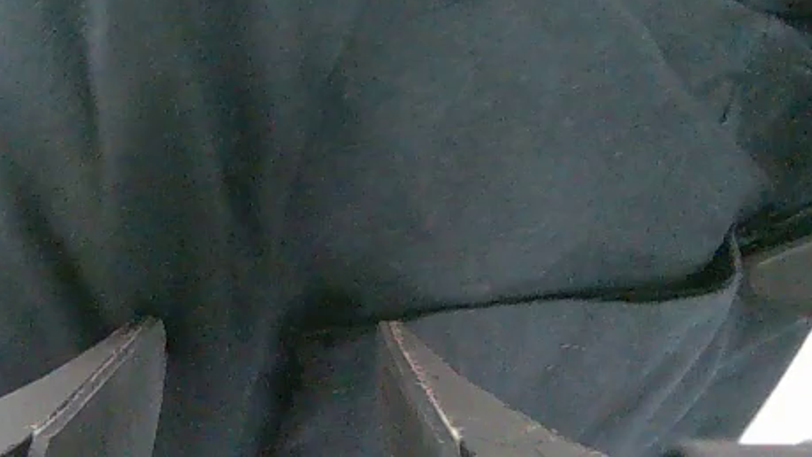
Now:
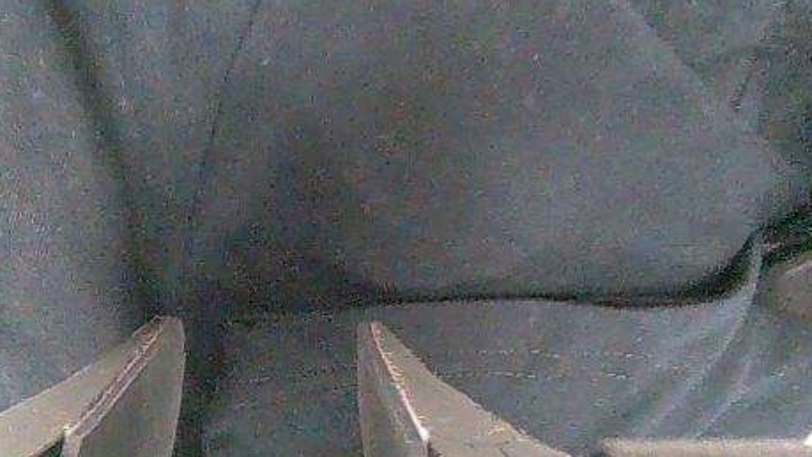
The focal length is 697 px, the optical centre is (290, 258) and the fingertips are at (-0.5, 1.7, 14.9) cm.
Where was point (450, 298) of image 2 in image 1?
[495, 302]
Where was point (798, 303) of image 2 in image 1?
[768, 289]
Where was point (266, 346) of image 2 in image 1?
[336, 357]
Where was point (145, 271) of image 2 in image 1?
[237, 286]
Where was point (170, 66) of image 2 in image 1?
[277, 96]
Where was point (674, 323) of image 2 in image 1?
[680, 312]
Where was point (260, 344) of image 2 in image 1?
[331, 355]
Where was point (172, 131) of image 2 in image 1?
[270, 155]
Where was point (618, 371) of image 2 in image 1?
[633, 358]
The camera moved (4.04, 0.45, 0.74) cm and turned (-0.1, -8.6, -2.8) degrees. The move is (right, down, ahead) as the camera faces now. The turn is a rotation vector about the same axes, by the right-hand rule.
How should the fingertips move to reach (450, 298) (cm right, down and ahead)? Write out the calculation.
Match in image 1: (495, 302)
Lens distortion: small
Corrected for the turn = (495, 302) rotated by (0.1, 8.6, 2.8) degrees = (612, 316)
Parallax in x = 612 - 450 = 162 px
Pixels from centre = 612 - 290 = 322 px
Depth = (focal length * move right - pixels from centre * move ahead) / parallax = (697 * 4.04 - 322 * 0.74) / 162 = (2815.88 - 238.28) / 162 = 2577.6 / 162 = 15.9 cm
Right of the camera = (x - centre x) * depth / focal length = (450 - 290) * 15.9 / 697 = 3.6 cm
Down from the camera = (y - centre y) * depth / focal length = (298 - 258) * 15.9 / 697 = 0.9 cm
From the fingertips = (right, down, depth) - fingertips = (3.6, 0.9, 15.9) - (-0.5, 1.7, 14.9) = (4.1, -0.8, 1.0) cm
Would the fingertips close on that exact spot? maybe
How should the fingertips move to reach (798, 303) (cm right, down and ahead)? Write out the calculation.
Match in image 1: (768, 289)
Lens distortion: small
Corrected for the turn = (768, 289) rotated by (0.1, 8.6, 2.8) degrees = (938, 321)
Parallax in x = 938 - 798 = 140 px
Pixels from centre = 938 - 290 = 648 px
Depth = (focal length * move right - pixels from centre * move ahead) / parallax = (697 * 4.04 - 648 * 0.74) / 140 = (2815.88 - 479.52) / 140 = 2336.36 / 140 = 16.7 cm
Right of the camera ≈ 12.4 cm
Down from the camera ≈ 1.1 cm
From the fingertips = (right, down, depth) - fingertips = (12.4, 1.1, 16.7) - (-0.5, 1.7, 14.9) = (12.9, -0.6, 1.8) cm
Would the fingertips close on that exact spot? no
